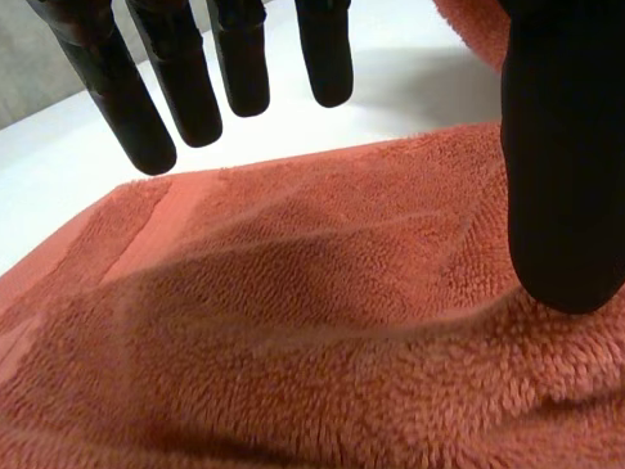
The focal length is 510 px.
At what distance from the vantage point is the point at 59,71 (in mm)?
612

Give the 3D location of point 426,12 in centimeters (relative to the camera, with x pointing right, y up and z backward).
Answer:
(11.3, 22.2, -49.9)

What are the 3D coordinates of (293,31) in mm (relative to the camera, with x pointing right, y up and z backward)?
(-21, 234, -583)

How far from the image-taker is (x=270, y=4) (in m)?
0.768

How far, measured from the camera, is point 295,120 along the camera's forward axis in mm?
363

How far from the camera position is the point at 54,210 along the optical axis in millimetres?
352

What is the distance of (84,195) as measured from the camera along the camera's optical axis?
35.6 centimetres

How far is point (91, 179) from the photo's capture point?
1.233ft

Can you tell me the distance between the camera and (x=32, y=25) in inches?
22.86

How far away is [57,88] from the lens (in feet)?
2.013

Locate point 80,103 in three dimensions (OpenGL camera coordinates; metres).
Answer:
(-0.263, 0.149, -0.579)

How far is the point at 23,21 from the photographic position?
1.883 feet
